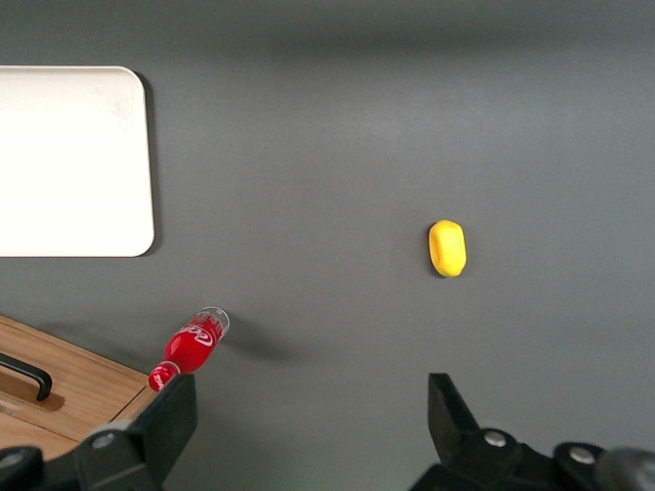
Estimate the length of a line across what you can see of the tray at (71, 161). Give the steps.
Real size: about 26.9 cm
Opposite edges: (77, 67), (77, 256)
Size in the image = 256 - 67 = 189 px
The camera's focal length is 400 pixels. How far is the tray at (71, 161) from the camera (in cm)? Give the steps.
Depth = focal length * real size / size in the image = 400 * 26.9 / 189 = 56.9 cm
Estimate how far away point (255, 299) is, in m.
0.60
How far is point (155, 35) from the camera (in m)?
0.54
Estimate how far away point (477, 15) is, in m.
0.55
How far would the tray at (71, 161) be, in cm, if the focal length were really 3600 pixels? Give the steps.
Depth = focal length * real size / size in the image = 3600 * 26.9 / 189 = 512.4 cm
